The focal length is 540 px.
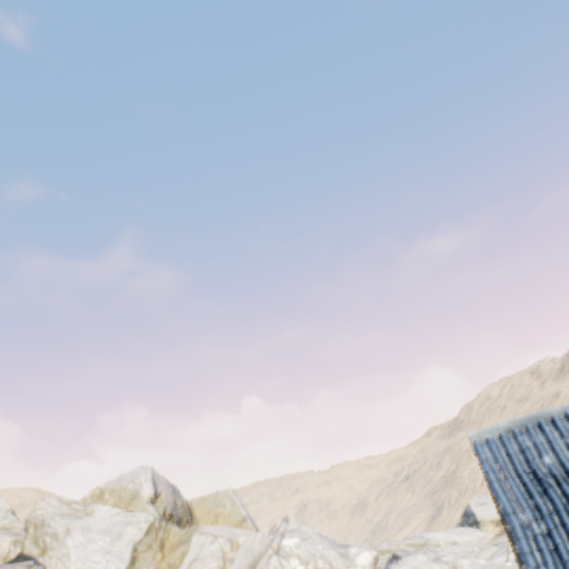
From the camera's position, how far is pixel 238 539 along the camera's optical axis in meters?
26.0

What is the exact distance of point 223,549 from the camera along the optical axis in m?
25.2

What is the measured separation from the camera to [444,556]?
2031cm

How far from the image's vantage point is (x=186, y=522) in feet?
98.1

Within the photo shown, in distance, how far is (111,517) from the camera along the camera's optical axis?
1017 inches

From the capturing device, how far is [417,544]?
1111 inches

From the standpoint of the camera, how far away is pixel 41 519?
1040 inches

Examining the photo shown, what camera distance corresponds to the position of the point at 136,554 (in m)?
24.4

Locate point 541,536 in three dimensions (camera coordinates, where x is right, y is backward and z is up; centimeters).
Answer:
(301, -595, -299)

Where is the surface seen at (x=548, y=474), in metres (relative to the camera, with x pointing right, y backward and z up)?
(3.43, -6.71, -2.51)

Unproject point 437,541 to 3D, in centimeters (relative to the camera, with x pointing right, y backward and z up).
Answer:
(828, -2730, -1404)

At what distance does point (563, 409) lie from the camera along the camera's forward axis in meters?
7.46
